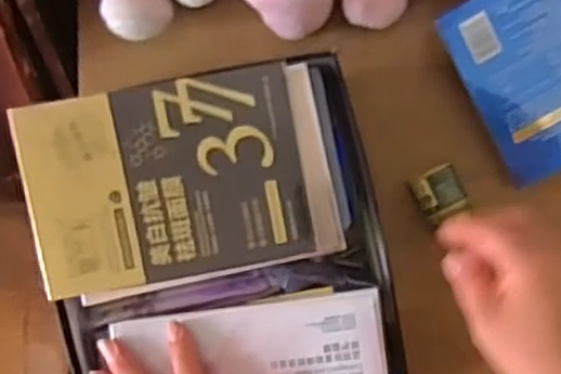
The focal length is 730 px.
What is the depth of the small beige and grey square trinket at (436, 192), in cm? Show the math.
Opposite edges: (426, 171), (452, 217)
Physical size ≈ 4.3 cm
Size in the image = sqrt((452 - 426)^2 + (217 - 171)^2) = 53 px
Distance from the camera = focal length * physical size / size in the image = 730 * 4.3 / 53 = 59.2 cm
